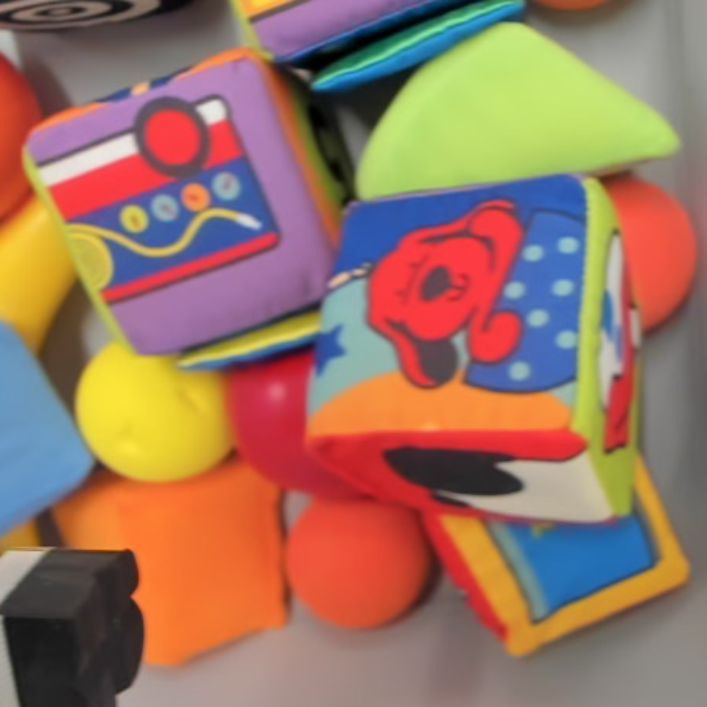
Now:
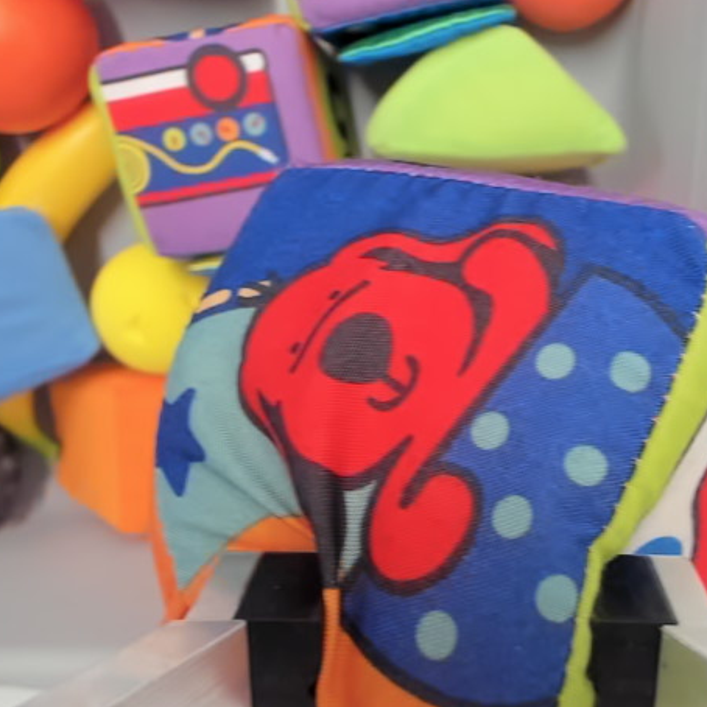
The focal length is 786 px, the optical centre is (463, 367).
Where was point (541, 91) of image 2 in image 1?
[569, 92]
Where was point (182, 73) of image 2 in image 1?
[131, 139]
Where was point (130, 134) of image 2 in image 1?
[81, 221]
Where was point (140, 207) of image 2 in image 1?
[109, 304]
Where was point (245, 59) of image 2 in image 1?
[202, 110]
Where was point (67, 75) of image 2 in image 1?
[6, 157]
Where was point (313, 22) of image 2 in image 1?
[276, 50]
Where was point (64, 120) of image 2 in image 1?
[15, 209]
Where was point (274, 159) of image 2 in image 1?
[257, 224]
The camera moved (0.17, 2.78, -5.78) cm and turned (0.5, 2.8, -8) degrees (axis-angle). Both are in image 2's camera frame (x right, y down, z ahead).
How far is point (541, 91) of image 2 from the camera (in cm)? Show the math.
Match in image 1: (569, 92)
Lens distortion: small
Corrected for the turn = (569, 92) rotated by (-0.5, -2.8, 8) degrees = (566, 116)
Shift in x = 566 - 541 = 25 px
Pixels from centre = 566 - 463 = 103 px
Depth = (focal length × move right - pixels from centre × move ahead) / shift = (786 × 0.17 - 103 × (-5.78)) / 25 = (133.62 - (-595.34)) / 25 = 728.96 / 25 = 29.2 cm
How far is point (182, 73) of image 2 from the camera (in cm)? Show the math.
Match in image 1: (131, 139)
Lens distortion: small
Corrected for the turn = (131, 139) rotated by (-0.5, -2.8, 8) degrees = (121, 94)
Shift in x = 121 - 182 = -61 px
Pixels from centre = 121 - 463 = -342 px
Depth = (focal length × move right - pixels from centre × move ahead) / shift = (786 × 0.17 - (-342) × (-5.78)) / (-61) = (133.62 - 1976.76) / (-61) = -1843.14 / (-61) = 30.2 cm
